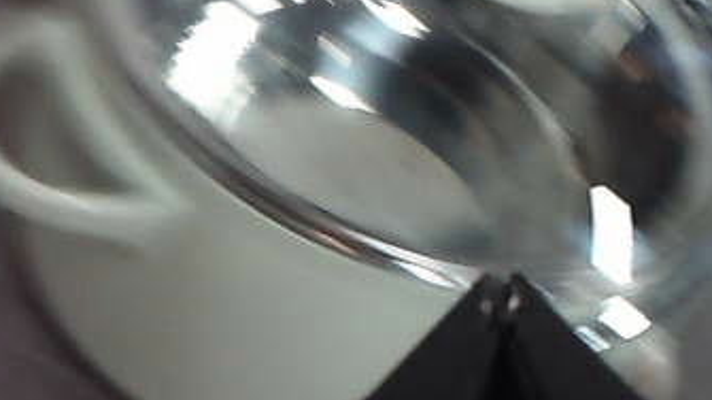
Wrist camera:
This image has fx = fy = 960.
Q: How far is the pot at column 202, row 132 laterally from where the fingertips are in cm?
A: 7.5 cm left
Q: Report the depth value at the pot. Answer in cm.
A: 24.0 cm
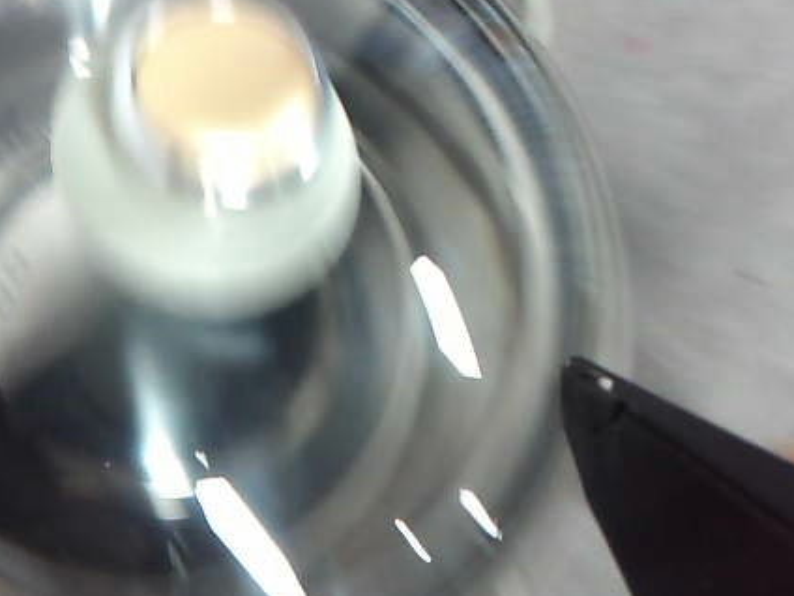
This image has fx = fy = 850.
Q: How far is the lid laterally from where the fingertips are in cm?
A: 3.6 cm left
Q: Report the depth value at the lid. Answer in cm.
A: 17.5 cm
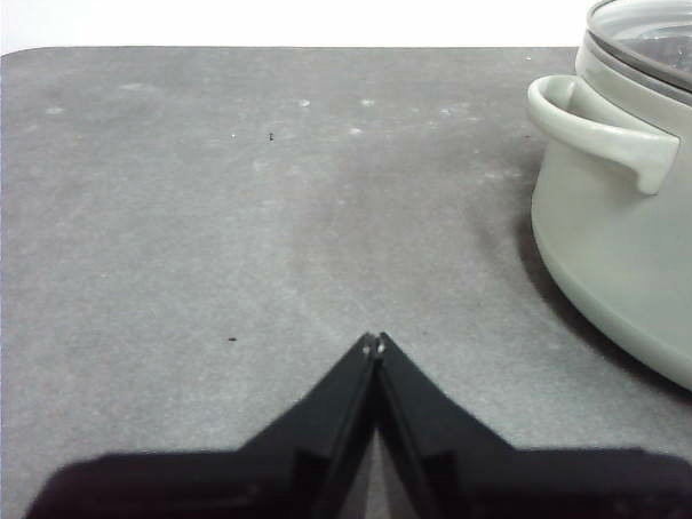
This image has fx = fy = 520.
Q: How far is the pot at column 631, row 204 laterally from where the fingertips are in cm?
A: 10.6 cm right
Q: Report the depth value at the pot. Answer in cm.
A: 21.7 cm
